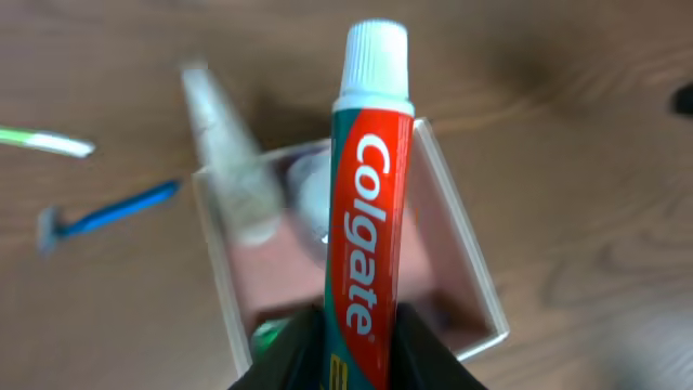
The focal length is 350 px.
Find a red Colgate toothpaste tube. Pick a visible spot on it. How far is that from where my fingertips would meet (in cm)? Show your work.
Where the fingertips would meet: at (345, 320), depth ≈ 9.5 cm
Red Colgate toothpaste tube: at (374, 108), depth ≈ 7.5 cm
Ahead = object depth − fingertip depth = 7.5 − 9.5 = -2.0 cm
Right of the fingertips ≈ 0.6 cm
Down from the fingertips ≈ -5.2 cm
Total distance = √(ahead² + right² + down²) = √((-2.0)² + 0.6² + (-5.2)²) = 5.6 cm
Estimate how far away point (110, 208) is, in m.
0.324
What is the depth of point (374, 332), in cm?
7.6
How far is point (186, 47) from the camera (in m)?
0.387
